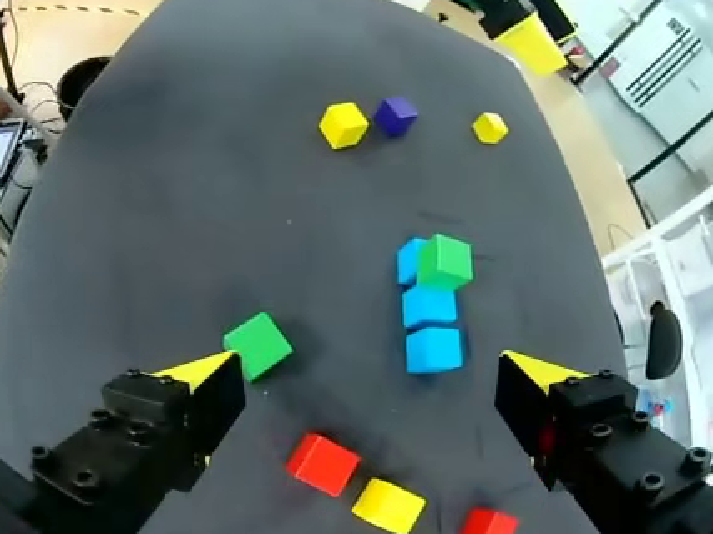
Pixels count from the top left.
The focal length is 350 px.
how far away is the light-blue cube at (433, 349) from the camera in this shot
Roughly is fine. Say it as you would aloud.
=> two hundred thirty-eight millimetres
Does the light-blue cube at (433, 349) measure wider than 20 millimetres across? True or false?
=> true
